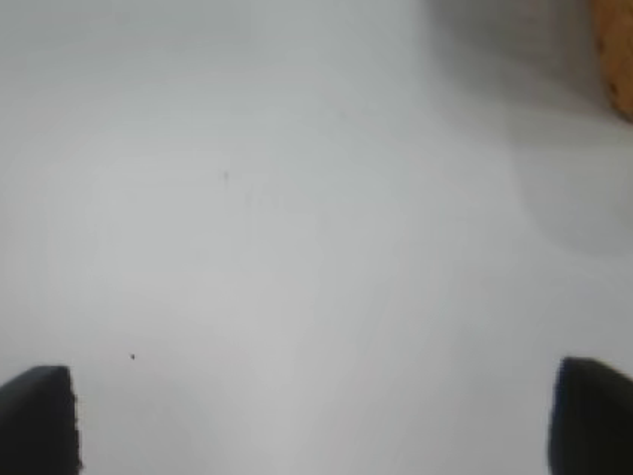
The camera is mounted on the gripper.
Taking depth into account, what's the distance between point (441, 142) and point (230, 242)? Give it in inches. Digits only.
4.6
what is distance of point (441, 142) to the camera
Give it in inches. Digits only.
15.2
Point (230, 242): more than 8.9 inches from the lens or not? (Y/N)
Y
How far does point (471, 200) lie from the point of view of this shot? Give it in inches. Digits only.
14.9
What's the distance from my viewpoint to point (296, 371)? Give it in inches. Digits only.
13.4
